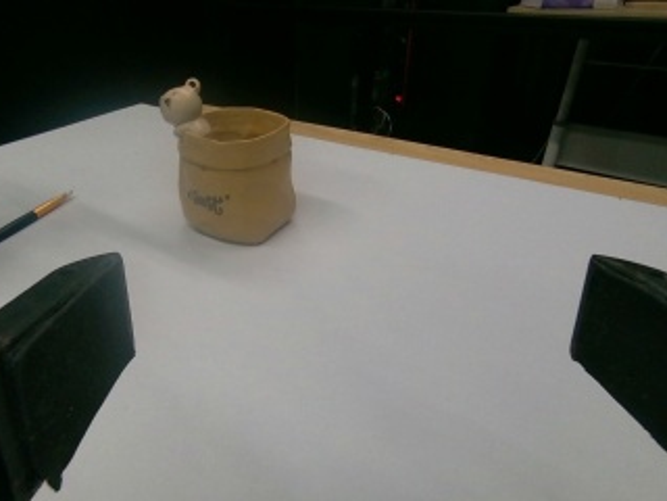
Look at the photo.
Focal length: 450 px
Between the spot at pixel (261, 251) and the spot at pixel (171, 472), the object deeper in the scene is the spot at pixel (261, 251).
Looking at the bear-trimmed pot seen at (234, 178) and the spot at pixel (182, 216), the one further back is the spot at pixel (182, 216).
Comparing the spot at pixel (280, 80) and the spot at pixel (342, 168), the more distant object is the spot at pixel (280, 80).
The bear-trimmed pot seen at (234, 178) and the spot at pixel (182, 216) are 9.1 centimetres apart.
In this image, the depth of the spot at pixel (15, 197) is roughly 38.3 centimetres.
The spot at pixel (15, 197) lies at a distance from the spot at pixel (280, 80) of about 122.5 centimetres.
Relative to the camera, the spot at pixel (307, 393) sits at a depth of 20.8 centimetres.
